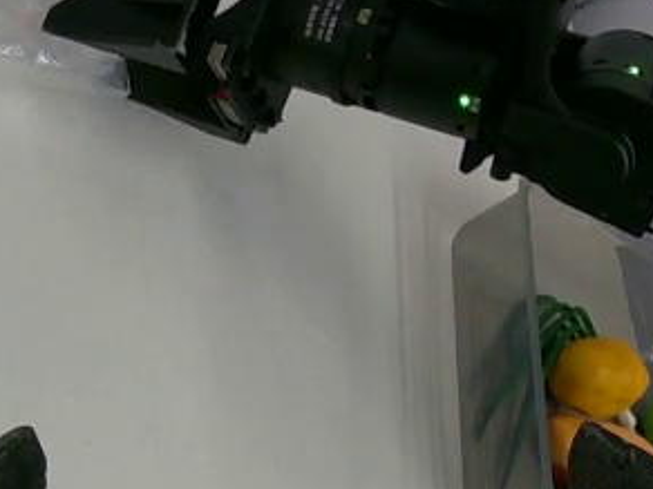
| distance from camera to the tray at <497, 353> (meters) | 0.592 |
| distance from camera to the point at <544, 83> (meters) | 0.347 |
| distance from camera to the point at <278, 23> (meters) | 0.393 |
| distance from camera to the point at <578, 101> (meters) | 0.348 |
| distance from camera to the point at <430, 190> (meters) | 0.686 |
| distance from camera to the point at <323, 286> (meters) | 0.552 |
